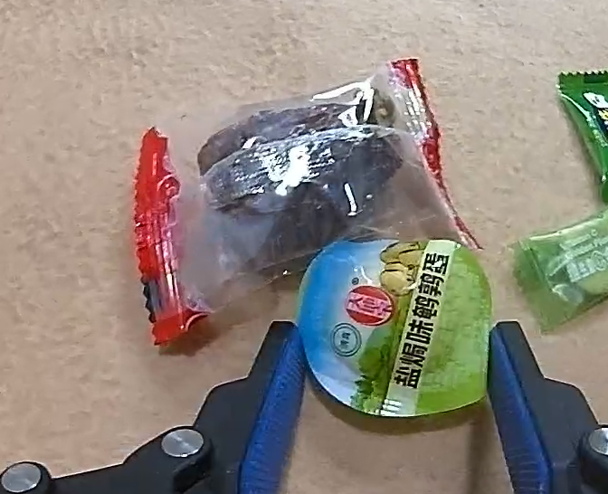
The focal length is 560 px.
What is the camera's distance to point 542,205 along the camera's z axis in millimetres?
146

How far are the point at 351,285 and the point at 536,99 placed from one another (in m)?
0.10

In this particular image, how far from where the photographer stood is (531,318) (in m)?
0.13

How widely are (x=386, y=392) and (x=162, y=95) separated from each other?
100 mm

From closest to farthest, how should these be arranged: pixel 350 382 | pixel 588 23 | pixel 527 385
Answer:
pixel 527 385 < pixel 350 382 < pixel 588 23

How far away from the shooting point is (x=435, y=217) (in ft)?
0.43

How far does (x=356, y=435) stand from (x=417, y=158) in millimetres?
67

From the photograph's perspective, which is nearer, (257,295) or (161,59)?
(257,295)

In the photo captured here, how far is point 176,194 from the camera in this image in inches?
4.90

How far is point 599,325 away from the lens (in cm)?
13.3

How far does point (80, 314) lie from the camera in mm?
126

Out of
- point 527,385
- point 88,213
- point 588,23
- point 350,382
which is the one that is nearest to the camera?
point 527,385

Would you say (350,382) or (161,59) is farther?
(161,59)

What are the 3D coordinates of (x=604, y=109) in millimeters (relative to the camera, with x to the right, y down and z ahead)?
(95, -43, 155)

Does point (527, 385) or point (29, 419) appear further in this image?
point (29, 419)

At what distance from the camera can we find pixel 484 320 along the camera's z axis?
11.3 cm

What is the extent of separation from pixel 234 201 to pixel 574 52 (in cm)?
13.5

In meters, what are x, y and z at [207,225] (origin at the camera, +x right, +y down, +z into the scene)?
(-0.021, -0.004, 0.120)

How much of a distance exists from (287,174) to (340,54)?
63 mm

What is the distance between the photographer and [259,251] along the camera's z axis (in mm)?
119

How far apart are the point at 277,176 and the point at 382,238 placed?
27 mm

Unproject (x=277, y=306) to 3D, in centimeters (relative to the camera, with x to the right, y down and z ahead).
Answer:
(-0.6, 1.4, 13.0)

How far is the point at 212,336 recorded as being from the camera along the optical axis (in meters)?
0.13
